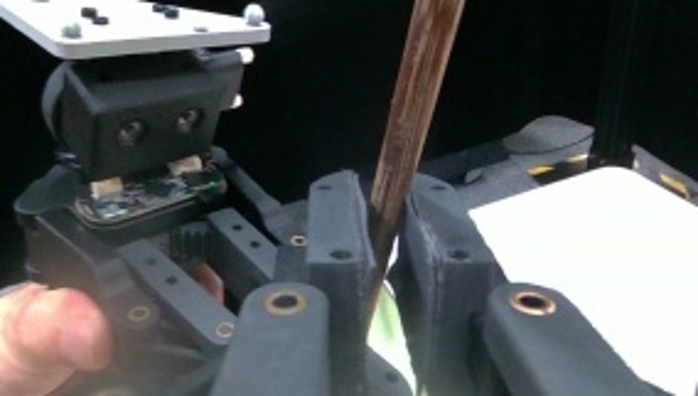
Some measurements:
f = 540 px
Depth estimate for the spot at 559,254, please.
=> 48.2cm
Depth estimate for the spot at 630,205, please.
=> 52.8cm
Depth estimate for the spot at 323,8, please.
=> 123.4cm
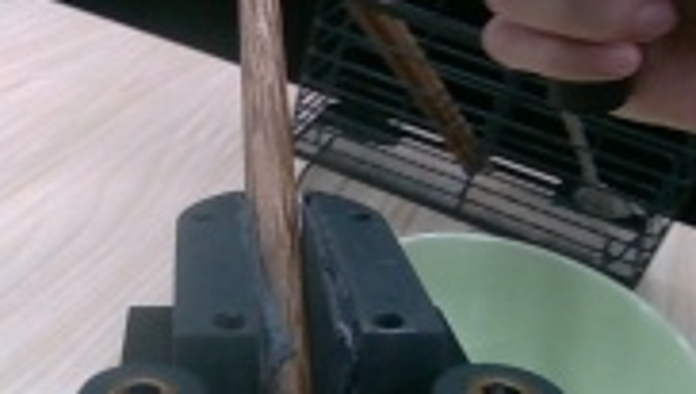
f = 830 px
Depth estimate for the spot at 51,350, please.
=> 33.8cm
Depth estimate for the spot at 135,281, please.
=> 39.2cm
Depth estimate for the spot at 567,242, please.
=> 51.3cm
